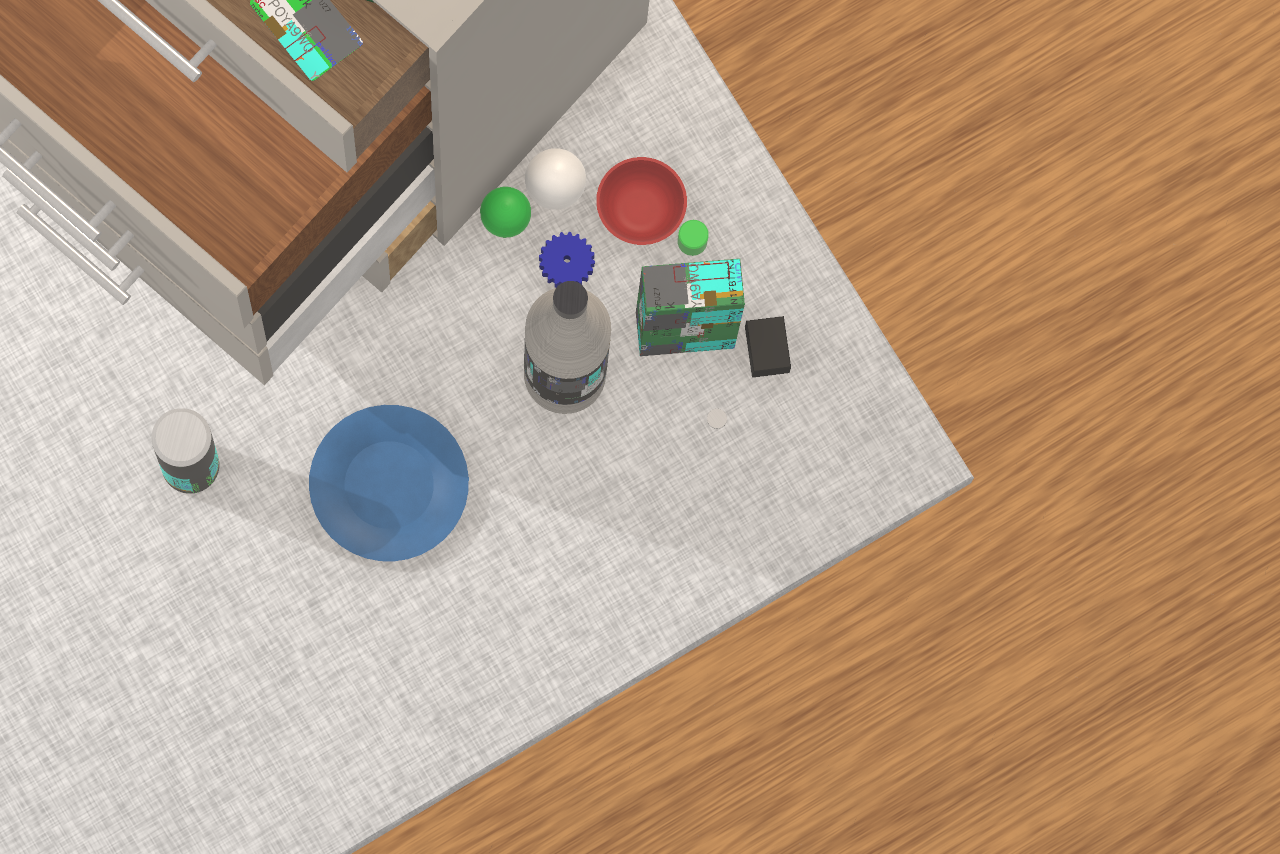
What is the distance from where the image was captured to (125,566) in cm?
419.8

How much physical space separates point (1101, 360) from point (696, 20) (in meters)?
0.592

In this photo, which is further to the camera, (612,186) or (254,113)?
(612,186)

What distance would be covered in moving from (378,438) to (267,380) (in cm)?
16.7

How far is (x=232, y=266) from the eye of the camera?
3.771 metres

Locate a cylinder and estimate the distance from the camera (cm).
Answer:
(693, 237), 424.9 cm

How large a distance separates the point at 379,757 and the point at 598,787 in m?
0.847

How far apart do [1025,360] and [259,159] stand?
1.438m

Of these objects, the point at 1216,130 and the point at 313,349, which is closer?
the point at 313,349

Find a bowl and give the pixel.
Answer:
(641, 201)

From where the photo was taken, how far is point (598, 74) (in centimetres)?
430.1

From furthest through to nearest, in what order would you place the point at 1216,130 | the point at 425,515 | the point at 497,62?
1. the point at 1216,130
2. the point at 425,515
3. the point at 497,62

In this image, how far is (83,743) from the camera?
416.4cm

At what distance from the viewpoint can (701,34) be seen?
5.168 m

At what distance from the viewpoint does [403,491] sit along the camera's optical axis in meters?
4.217

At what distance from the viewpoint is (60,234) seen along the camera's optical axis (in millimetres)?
4260

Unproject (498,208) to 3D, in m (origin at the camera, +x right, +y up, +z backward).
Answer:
(-0.130, 0.200, -4.230)

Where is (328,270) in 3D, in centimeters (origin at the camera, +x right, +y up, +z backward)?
(-26.9, 13.5, -398.5)

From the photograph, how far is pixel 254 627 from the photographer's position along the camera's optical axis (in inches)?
164.99
